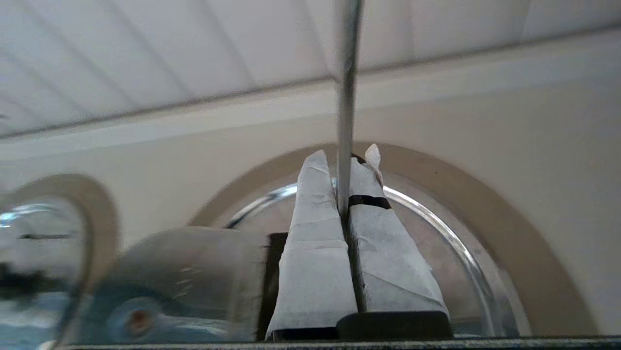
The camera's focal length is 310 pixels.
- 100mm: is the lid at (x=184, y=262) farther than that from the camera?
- Yep.
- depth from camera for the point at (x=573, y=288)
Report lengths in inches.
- 7.4in.
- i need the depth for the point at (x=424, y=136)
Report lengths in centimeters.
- 26.9cm.
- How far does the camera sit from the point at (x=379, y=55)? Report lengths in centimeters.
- 28.0cm.
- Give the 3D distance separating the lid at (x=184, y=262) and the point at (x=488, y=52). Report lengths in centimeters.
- 30.2cm.
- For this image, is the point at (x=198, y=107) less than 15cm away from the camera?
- Nope.
